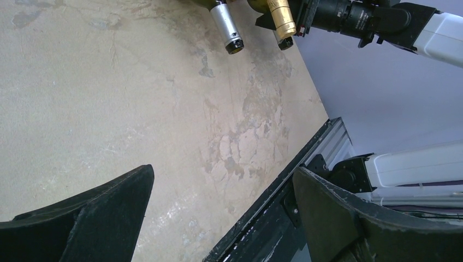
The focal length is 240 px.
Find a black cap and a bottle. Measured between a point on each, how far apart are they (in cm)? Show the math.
Black cap: at (235, 46), depth ≈ 35.4 cm
Bottle: at (222, 10), depth ≈ 34.7 cm
Difference in the image plane ≈ 5.5 cm
Depth difference = 35.4 - 34.7 = 0.7 cm
Total distance = √(difference in the image plane² + depth difference²) = √(5.5² + 0.7²) = 5.5 cm
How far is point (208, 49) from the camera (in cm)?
43.5
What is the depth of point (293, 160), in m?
0.534
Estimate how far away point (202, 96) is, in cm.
40.4
